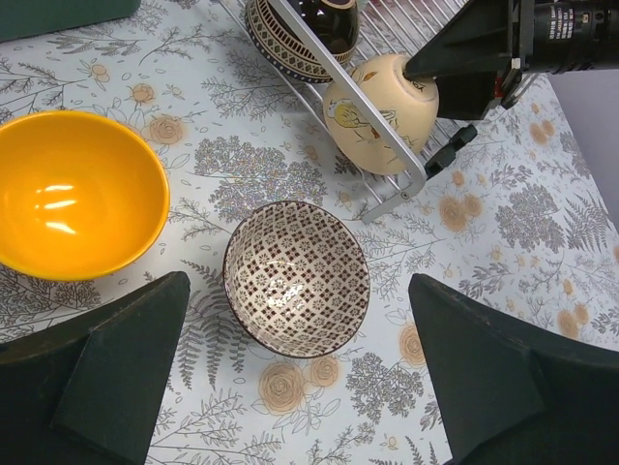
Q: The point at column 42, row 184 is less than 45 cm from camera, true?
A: Yes.
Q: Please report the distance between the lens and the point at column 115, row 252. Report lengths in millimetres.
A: 251 mm.
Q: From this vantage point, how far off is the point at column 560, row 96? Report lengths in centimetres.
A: 70.5 cm.
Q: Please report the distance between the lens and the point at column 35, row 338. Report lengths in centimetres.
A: 8.2 cm.
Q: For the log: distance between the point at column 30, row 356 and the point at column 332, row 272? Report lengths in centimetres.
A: 26.6 cm.
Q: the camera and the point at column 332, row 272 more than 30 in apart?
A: No.
